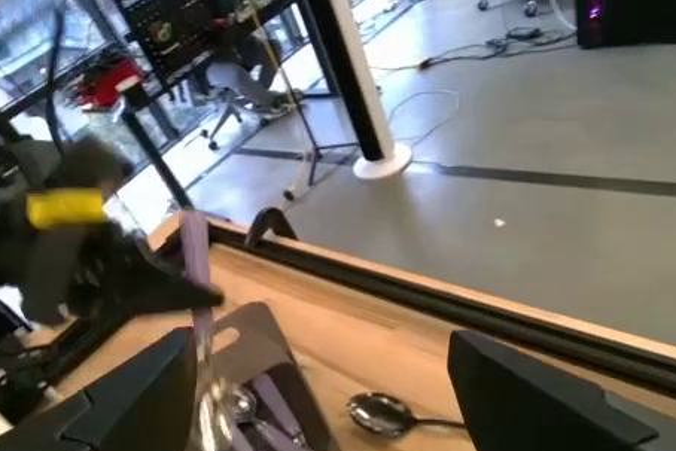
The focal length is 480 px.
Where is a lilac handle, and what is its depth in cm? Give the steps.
Position in the image: (265, 386)
Edges: (257, 375), (297, 435)
Apparent size = √((297 − 257)² + (435 − 375)²) = 72 px
Actual size ≈ 7.0 cm
Depth = focal length × actual size ÷ apparent size = 480 × 7.0 ÷ 72 = 46.7 cm
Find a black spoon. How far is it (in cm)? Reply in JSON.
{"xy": [380, 413], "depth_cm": 40.0}
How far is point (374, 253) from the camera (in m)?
1.979
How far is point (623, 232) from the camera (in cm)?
155.0
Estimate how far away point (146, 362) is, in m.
0.083
